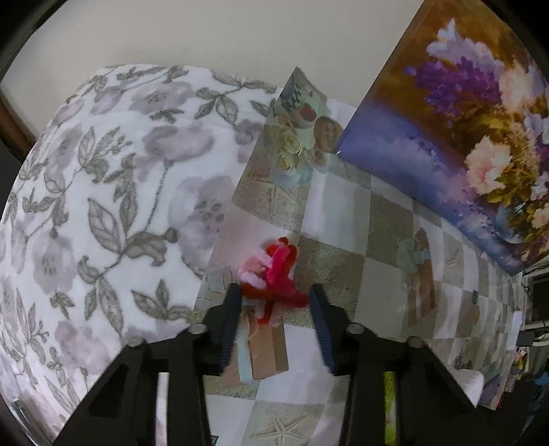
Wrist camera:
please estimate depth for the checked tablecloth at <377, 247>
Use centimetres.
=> 17.3 cm
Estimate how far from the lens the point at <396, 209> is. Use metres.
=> 0.189 m
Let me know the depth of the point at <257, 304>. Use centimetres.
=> 12.4 cm
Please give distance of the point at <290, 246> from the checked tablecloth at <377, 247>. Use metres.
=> 0.095 m
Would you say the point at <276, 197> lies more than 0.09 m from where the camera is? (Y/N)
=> Y
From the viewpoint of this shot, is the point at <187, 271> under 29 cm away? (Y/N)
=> Y
